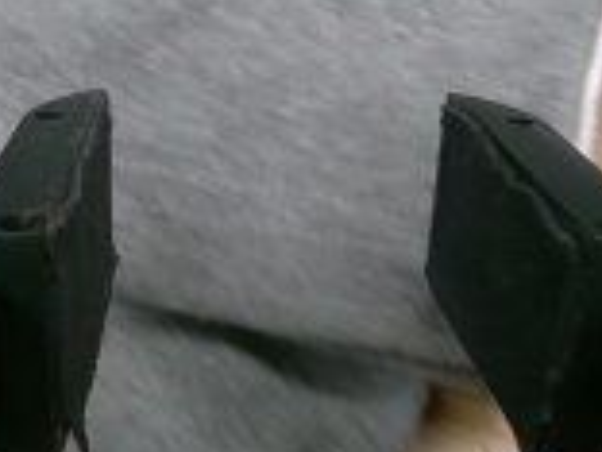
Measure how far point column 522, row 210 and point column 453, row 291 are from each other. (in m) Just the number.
0.018
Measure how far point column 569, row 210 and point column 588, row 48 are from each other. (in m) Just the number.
0.064
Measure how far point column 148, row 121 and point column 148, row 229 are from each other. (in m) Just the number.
0.026
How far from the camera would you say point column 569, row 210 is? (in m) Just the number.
0.076
